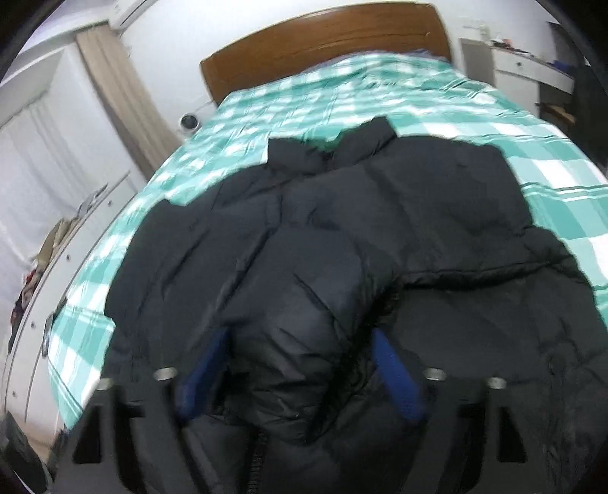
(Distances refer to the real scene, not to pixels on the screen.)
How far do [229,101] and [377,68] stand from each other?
918 mm

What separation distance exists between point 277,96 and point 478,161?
48.82 inches

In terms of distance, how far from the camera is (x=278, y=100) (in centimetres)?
103.5

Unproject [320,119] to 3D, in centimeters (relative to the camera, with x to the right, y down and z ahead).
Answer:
(5.9, -42.1, 60.1)

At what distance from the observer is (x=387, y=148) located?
0.918 feet

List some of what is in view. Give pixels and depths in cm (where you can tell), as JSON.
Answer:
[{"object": "jacket", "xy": [437, 213], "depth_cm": 17.0}, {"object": "bed cover", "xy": [342, 95]}, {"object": "bunched sleeve", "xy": [296, 323], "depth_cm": 9.7}]

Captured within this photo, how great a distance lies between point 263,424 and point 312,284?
72mm

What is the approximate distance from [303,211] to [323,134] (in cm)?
35.3

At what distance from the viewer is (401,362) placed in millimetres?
75

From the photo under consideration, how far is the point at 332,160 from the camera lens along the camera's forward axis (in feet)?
0.99

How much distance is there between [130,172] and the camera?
1.63m

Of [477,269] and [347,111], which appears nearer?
[477,269]

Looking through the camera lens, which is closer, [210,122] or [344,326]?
[344,326]

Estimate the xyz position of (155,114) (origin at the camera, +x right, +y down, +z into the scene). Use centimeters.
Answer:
(-140.6, -143.2, 160.9)

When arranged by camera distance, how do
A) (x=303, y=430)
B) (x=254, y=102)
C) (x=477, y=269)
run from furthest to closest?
(x=254, y=102)
(x=477, y=269)
(x=303, y=430)

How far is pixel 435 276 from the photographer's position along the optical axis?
12.8 cm

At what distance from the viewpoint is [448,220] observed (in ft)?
0.52

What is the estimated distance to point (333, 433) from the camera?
94 millimetres
